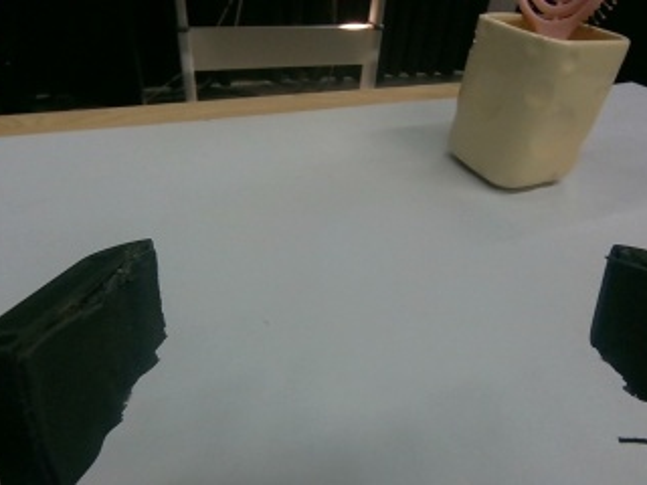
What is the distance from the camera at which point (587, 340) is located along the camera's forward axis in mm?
220

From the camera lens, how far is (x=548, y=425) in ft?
0.594

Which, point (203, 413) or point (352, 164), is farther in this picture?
point (352, 164)

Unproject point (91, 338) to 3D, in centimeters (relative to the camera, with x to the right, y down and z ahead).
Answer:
(-3.5, 1.5, 6.7)

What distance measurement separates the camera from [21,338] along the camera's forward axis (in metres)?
0.057

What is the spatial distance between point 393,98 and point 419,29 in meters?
2.046

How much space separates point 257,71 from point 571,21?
1.936m

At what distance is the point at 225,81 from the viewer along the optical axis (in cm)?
204.1

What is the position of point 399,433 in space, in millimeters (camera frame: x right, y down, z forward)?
(31, 77, 175)

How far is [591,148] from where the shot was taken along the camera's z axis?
0.415m

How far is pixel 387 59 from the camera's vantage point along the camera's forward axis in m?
2.348

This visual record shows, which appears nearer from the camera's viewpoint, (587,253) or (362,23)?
(587,253)

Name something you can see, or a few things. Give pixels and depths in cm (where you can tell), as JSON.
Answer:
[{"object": "cup", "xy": [536, 95], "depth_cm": 28.4}, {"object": "brush", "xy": [563, 15]}]

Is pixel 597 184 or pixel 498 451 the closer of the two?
pixel 498 451

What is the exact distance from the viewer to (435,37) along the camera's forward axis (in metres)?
2.341

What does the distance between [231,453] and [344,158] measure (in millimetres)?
248

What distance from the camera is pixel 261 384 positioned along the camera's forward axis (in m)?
0.188

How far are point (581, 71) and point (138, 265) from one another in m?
0.305
